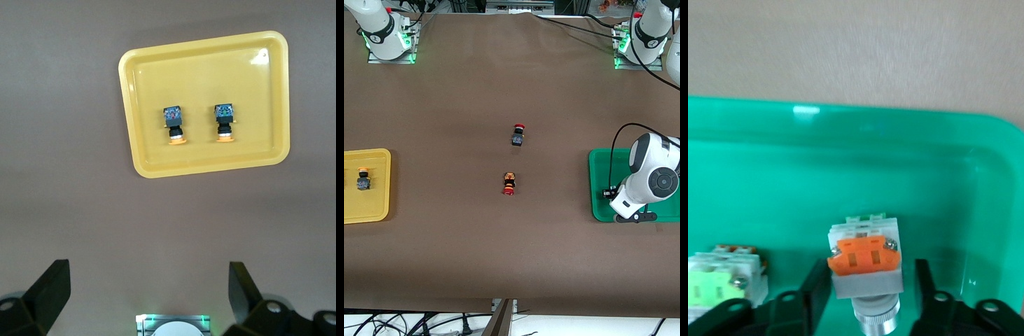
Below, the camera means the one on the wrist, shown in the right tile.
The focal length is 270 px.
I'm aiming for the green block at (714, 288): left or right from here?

left

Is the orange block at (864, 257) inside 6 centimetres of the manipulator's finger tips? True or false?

True.

